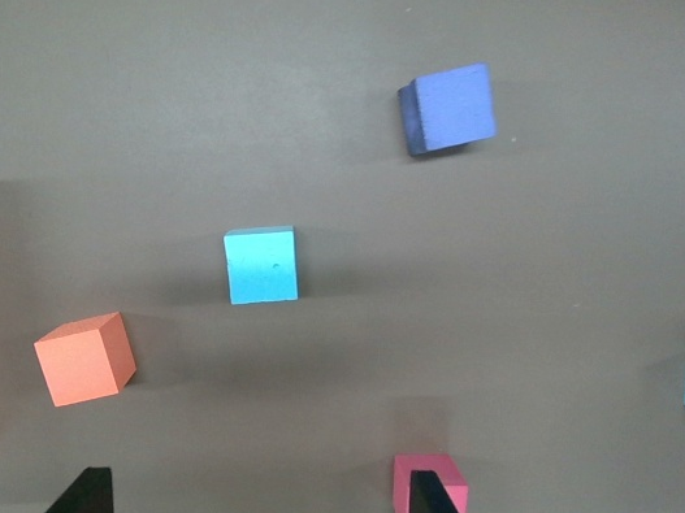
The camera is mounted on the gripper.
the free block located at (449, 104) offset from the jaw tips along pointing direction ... 256 millimeters
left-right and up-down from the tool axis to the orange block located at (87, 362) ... Left: 173 millimeters, down: 25 millimeters
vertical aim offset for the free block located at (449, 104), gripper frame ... Up: 190 millimeters
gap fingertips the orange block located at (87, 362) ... 326 millimeters
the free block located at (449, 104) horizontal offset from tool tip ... Right: 133 millimeters
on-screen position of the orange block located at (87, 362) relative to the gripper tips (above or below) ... Above
